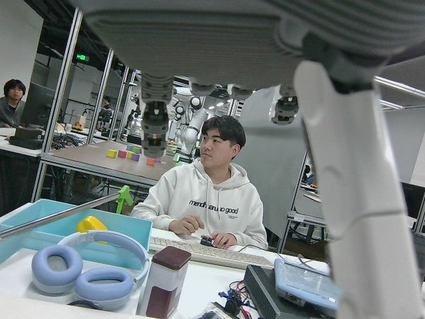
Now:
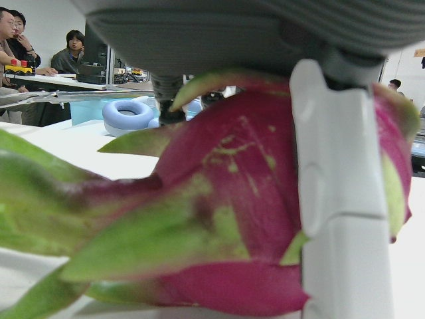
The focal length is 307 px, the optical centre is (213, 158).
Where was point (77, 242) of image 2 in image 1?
out of view
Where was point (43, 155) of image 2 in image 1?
out of view
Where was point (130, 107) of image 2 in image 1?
[61, 253]
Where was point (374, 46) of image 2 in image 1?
on the gripper
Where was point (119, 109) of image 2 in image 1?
[49, 256]
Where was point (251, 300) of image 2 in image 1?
out of view
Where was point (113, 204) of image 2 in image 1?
out of view
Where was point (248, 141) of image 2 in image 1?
out of view
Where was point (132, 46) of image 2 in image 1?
on the gripper
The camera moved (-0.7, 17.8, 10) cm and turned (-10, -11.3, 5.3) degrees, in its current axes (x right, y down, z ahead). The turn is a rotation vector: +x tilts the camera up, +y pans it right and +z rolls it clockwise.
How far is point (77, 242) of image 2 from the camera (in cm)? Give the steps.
Match in image 1: out of view, so can't triangulate
Depth ≈ 10.1 cm
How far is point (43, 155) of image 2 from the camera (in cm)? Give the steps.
Match in image 1: out of view, so can't triangulate
Depth ≈ 10.4 cm
